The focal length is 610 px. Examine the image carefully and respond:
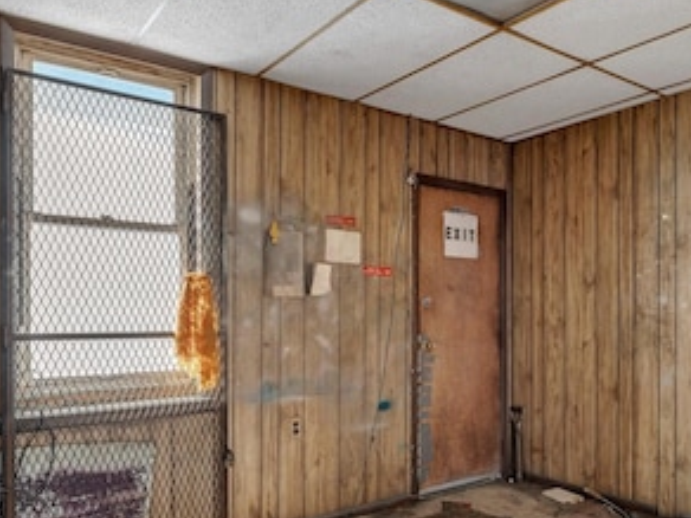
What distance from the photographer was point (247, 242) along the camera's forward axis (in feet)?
11.2

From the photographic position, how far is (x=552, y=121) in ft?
13.7

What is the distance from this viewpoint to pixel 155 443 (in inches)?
118

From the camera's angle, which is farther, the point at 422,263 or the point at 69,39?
the point at 422,263

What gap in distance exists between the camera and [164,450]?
3.04 m

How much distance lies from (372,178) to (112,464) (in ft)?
7.34

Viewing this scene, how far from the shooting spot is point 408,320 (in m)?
4.06

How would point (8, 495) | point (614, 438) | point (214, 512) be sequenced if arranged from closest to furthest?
point (8, 495)
point (214, 512)
point (614, 438)

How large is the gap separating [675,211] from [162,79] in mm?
3019

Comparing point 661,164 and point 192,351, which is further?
point 661,164

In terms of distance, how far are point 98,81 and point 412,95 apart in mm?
1708

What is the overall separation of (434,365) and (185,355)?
1.85m

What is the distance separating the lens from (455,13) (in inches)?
106

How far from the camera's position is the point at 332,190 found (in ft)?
12.4

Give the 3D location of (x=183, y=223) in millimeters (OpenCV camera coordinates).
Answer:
(-823, -162, 3251)

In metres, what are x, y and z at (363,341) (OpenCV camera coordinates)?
(0.12, 0.54, 3.83)

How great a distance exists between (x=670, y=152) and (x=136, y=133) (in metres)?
3.04

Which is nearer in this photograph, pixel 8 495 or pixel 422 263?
pixel 8 495

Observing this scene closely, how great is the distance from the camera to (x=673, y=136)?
11.9 feet

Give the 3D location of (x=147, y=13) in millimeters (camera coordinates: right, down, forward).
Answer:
(-823, -1022, 2782)

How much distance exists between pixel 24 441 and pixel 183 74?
6.37 feet

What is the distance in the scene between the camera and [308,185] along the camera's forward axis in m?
3.68

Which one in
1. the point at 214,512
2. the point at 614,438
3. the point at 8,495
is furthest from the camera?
the point at 614,438
